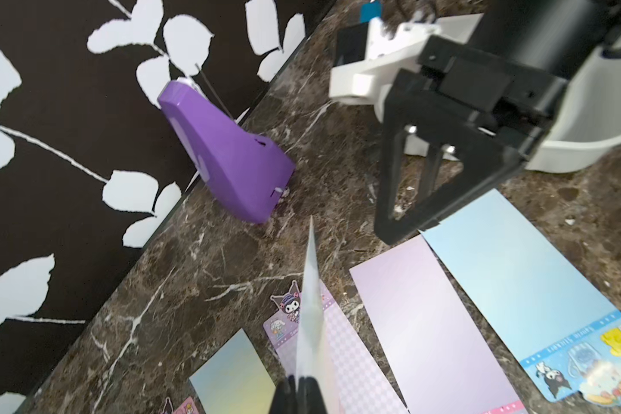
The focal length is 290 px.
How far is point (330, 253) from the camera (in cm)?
38.4
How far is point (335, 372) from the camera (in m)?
0.329
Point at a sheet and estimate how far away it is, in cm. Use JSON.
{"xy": [572, 339], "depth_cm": 26.3}
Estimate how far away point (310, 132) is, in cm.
47.2
